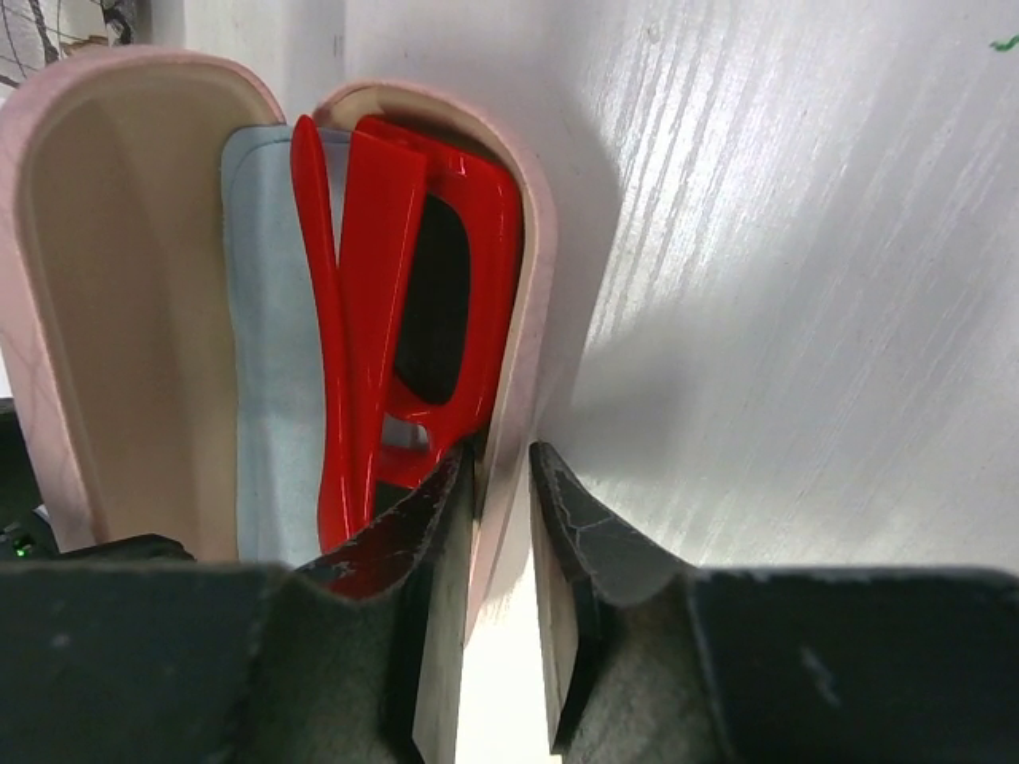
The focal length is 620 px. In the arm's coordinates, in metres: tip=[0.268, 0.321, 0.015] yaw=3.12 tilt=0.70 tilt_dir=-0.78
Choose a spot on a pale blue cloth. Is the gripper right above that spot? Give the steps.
Pale blue cloth: pixel (281, 405)
Spot straight below the gripper: (501, 454)
Offset right in the picture ≈ -0.049 m
Offset up in the picture ≈ 0.010 m
Picture right, in the arm's axes = (cos(yaw), sin(yaw)) = (cos(3.12), sin(3.12)) = (-1.000, 0.022)
Picture up, in the arm's axes = (-sin(yaw), cos(yaw)) = (-0.022, -1.000)
Move = offset right × picture right + offset up × picture up = -0.049 × (-1.000, 0.022) + 0.010 × (-0.022, -1.000) = (0.049, -0.011) m
Target = tip + move = (0.268, 0.321) + (0.049, -0.011) = (0.317, 0.310) m
Length of the move = √(0.049² + (-0.011)²) = 0.050 m
Lined up (within 0.02 m)? 0.050 ≥ 0.02, so no
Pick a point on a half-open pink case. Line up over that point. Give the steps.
Half-open pink case: pixel (115, 311)
Spot straight below the gripper: (501, 454)
Offset right in the picture ≈ -0.043 m
Offset up in the picture ≈ 0.044 m
Picture right, in the arm's axes = (cos(yaw), sin(yaw)) = (cos(3.12), sin(3.12)) = (-1.000, 0.022)
Picture up, in the arm's axes = (-sin(yaw), cos(yaw)) = (-0.022, -1.000)
Move = offset right × picture right + offset up × picture up = -0.043 × (-1.000, 0.022) + 0.044 × (-0.022, -1.000) = (0.042, -0.045) m
Target = tip + move = (0.268, 0.321) + (0.042, -0.045) = (0.310, 0.276) m
Length of the move = √(0.042² + (-0.045)²) = 0.062 m
Already lined up (within 0.02 m)? 0.062 ≥ 0.02, so no
